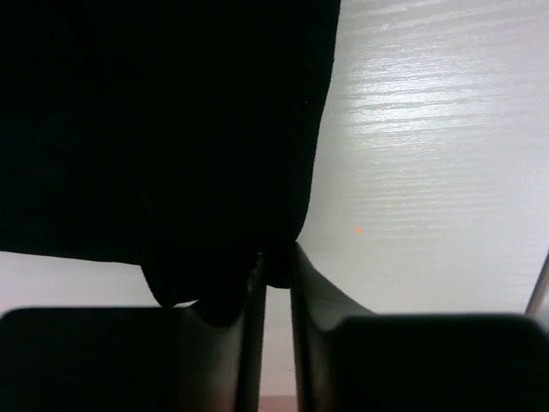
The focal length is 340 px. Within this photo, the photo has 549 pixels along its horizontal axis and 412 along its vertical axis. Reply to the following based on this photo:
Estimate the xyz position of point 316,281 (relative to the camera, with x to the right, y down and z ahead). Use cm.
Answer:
(1.1, 2.2, 10.0)

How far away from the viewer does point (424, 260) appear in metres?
0.15

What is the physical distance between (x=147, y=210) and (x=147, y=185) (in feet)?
0.04

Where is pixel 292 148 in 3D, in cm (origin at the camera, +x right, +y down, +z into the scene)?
(0.5, -2.2, 12.3)

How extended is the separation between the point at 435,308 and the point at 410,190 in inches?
2.88

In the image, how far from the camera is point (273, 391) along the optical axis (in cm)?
22.1

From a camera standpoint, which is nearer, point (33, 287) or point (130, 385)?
point (130, 385)

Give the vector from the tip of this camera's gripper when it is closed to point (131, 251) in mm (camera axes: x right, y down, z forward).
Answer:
(-67, 2, 7)

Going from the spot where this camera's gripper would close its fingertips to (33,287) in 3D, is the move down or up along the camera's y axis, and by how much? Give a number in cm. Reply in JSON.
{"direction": "down", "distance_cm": 2.4}

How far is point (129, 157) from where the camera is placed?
128mm

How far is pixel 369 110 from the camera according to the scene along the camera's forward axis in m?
0.12

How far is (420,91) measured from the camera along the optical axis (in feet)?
0.37

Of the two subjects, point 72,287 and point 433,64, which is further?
point 72,287

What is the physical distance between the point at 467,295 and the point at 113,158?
17.2cm

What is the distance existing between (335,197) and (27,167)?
0.13m

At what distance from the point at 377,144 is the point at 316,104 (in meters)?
0.03

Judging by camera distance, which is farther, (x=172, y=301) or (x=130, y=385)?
(x=172, y=301)

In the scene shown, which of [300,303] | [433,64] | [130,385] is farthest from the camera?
[433,64]

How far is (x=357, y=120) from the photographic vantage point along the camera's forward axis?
120mm

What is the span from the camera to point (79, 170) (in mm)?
133

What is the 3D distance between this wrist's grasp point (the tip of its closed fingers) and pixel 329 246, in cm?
2.5

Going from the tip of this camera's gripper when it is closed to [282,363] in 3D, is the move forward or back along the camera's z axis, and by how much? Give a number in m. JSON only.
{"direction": "forward", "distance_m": 0.053}

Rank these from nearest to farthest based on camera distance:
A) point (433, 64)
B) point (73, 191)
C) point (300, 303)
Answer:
point (300, 303)
point (433, 64)
point (73, 191)

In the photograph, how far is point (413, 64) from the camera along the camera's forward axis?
0.359 ft

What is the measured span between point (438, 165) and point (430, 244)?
0.127ft

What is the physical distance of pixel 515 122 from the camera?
11.7 centimetres

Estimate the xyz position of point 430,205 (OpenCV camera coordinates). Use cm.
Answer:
(6.2, -0.1, 13.8)
